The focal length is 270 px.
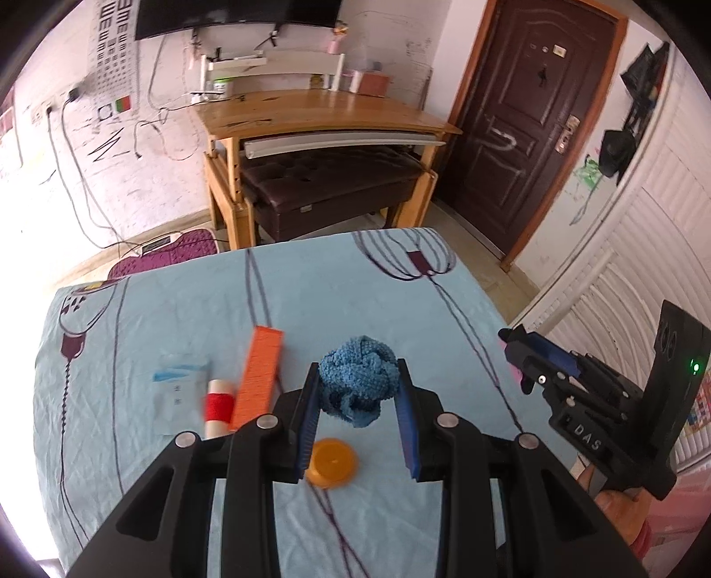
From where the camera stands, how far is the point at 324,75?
3.641ft

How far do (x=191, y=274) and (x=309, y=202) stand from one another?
768 millimetres

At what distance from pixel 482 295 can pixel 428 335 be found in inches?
4.48

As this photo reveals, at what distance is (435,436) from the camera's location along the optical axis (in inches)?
2.87

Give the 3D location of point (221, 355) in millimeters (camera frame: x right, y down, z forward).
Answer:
(-120, 46, 218)

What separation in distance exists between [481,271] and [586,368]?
61.48 inches

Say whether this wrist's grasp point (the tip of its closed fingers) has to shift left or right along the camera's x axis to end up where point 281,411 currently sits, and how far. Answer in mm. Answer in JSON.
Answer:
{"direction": "left", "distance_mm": 25}

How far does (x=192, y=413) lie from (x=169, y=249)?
4.016 ft

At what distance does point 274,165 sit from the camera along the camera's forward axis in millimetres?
975

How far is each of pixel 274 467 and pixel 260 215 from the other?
1065 millimetres

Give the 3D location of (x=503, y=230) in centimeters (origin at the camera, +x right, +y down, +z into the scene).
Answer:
(99.8, -49.6, 162.2)

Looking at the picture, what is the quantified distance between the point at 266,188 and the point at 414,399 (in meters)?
0.969

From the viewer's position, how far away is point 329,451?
171 mm

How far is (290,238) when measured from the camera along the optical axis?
1039 mm

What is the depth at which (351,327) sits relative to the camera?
0.266 m

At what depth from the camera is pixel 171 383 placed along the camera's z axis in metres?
0.183

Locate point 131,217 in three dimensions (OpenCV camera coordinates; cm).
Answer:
(-120.7, -45.9, 103.8)

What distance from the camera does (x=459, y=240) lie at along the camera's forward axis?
1748 mm

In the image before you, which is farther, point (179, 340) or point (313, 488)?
point (179, 340)

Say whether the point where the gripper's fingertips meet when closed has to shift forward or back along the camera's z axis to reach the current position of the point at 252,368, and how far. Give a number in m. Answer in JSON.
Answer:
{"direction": "forward", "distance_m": 0.065}

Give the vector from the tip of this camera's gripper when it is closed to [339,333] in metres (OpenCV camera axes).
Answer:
(-0.016, -0.006, 0.128)

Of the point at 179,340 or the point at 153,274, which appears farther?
the point at 153,274

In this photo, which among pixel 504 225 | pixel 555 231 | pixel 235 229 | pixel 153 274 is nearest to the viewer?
pixel 153 274

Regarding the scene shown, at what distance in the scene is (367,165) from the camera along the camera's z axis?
1113mm

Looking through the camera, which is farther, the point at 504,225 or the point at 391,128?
the point at 504,225

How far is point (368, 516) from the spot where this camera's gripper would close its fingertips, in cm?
13.0

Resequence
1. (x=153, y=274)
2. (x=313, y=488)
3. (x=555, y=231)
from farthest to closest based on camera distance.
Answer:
(x=555, y=231)
(x=153, y=274)
(x=313, y=488)
